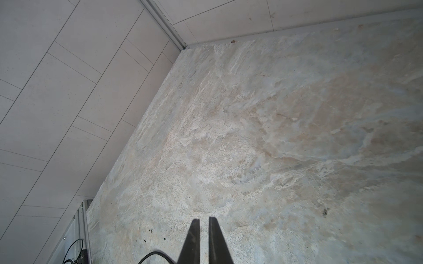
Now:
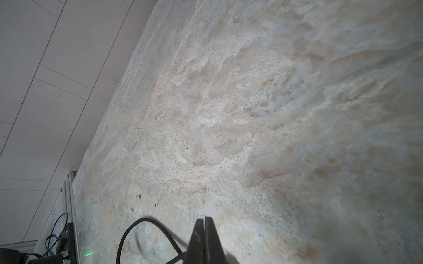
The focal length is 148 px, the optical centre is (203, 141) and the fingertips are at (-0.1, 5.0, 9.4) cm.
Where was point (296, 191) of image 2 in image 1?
[254, 237]
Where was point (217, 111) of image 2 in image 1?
[210, 173]
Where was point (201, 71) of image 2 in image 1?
[201, 140]
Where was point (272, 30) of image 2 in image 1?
[246, 127]
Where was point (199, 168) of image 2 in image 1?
[197, 214]
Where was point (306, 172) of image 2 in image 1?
[259, 225]
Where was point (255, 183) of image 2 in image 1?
[232, 229]
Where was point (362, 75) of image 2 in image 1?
[287, 171]
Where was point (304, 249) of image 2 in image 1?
out of view
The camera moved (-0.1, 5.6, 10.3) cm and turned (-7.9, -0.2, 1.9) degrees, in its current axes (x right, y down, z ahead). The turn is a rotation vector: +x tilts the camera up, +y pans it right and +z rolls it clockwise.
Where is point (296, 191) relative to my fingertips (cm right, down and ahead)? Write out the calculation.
In image 1: (254, 237)
Lens distortion: small
Corrected for the turn = (254, 237) rotated by (7.9, 0.2, -1.9) degrees = (253, 209)
Disparity in x = 253 - 296 = -43 px
Pixels from centre = 253 - 203 = 50 px
Depth = (focal length * move right - pixels from centre * move ahead) / disparity = (148 * (-0.1) - 50 * 10.3) / (-43) = (-14.8 - 515) / (-43) = -529.8 / (-43) = 12.3 cm
Right of the camera ~ 7.7 cm
Down from the camera ~ 3.9 cm
Offset = (right, down, depth) - fingertips = (7.7, 3.9, 12.3) - (-0.1, 5.0, 9.4) = (7.8, -1.1, 2.9) cm
Is that point where the fingertips would close? no
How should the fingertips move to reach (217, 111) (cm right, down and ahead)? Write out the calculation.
In image 1: (210, 173)
Lens distortion: small, but non-square pixels can throw off triangulation
Depth ~ 19.8 cm
Right of the camera ~ 1.8 cm
Down from the camera ~ -3.8 cm
Offset = (right, down, depth) - fingertips = (1.8, -3.8, 19.8) - (-0.1, 5.0, 9.4) = (1.9, -8.8, 10.4) cm
Is that point where the fingertips would close? no
